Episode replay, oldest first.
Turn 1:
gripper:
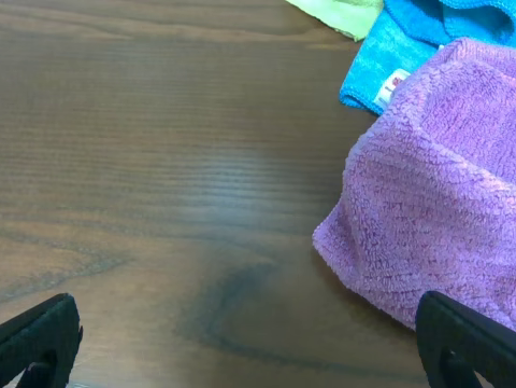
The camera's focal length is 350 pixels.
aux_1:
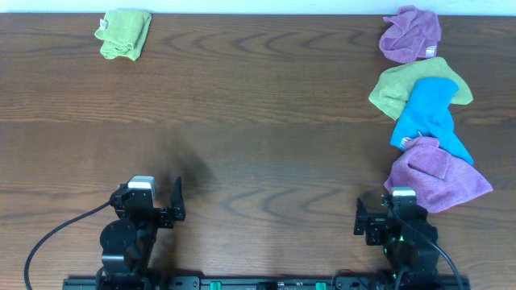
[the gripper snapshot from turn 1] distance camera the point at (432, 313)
9.0 cm
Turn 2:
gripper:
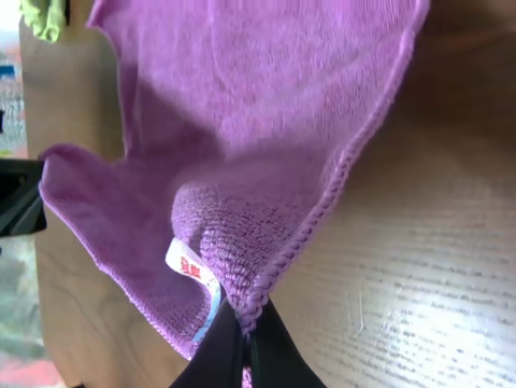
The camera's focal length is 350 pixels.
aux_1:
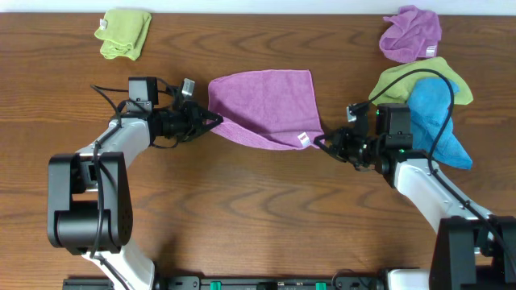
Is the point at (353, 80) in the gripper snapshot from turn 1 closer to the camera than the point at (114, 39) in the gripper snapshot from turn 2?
yes
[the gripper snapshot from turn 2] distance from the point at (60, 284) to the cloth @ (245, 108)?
61.9 cm
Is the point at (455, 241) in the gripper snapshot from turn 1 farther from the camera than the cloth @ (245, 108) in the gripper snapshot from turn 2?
no
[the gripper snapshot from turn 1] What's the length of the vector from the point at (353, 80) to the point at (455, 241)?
14.3 cm
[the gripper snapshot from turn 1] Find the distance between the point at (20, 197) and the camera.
19.8 cm
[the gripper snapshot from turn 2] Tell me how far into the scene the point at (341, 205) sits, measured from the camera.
17.1 cm
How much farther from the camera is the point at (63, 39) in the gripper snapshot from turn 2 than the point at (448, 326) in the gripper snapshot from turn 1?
42.7 cm
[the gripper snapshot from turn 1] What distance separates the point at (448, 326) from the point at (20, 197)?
22.0 cm
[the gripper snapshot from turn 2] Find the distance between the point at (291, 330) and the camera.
20.1 cm
